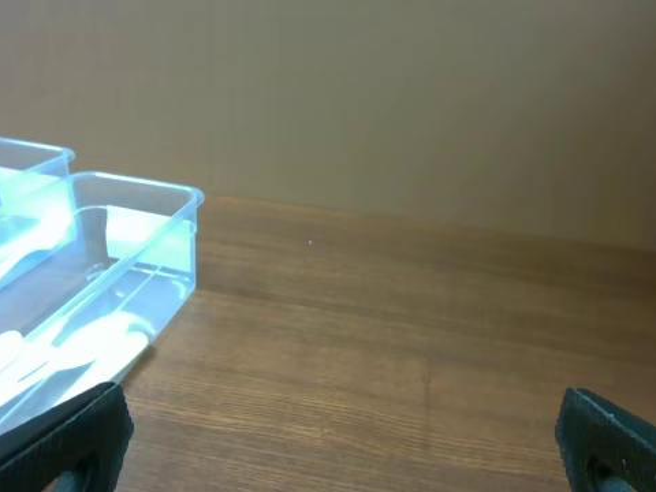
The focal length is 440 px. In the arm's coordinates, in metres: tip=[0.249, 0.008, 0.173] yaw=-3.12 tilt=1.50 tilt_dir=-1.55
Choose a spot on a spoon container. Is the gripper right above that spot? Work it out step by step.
Spoon container: at (171, 226)
Where the gripper would land: below the image
Offset right in the image ≈ -0.126 m
Offset up in the image ≈ 0.240 m
Image right, in the arm's axes = (cos(yaw), sin(yaw)) = (cos(-3.12), sin(-3.12)) = (-1.000, -0.022)
Image up, in the arm's axes = (-sin(yaw), cos(yaw)) = (0.022, -1.000)
Move = offset right × image right + offset up × image up = -0.126 × (-1.000, -0.022) + 0.240 × (0.022, -1.000) = (0.131, -0.237) m
Target = tip + move = (0.249, 0.008) + (0.131, -0.237) = (0.380, -0.229) m
Length of the move = √(0.131² + (-0.237)²) = 0.271 m
Lined up (within 0.02 m)? 0.271 ≥ 0.02, so no
